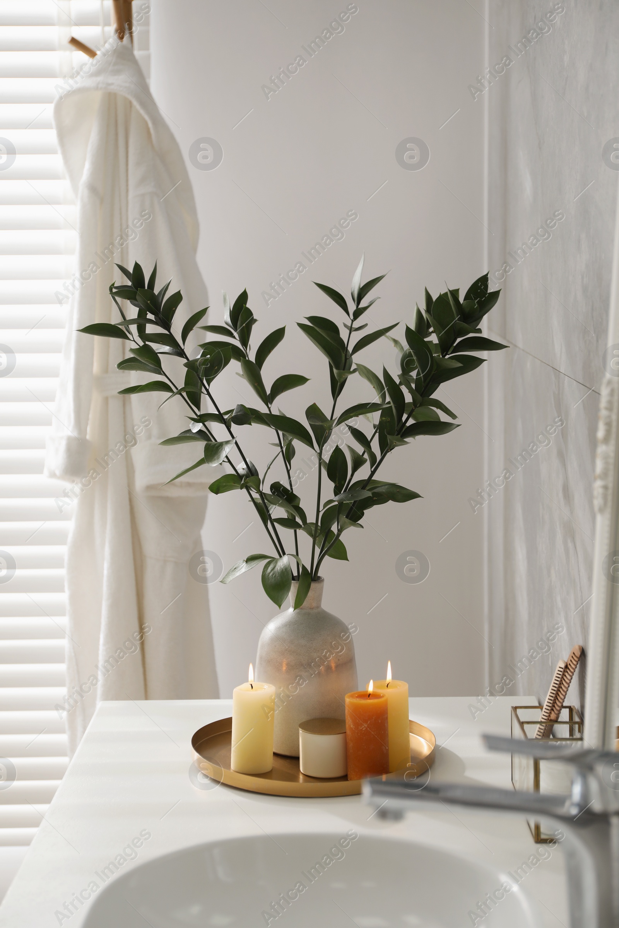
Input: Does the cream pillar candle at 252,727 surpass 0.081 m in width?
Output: No
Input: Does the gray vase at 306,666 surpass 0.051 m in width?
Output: Yes
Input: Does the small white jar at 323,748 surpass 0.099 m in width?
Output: No
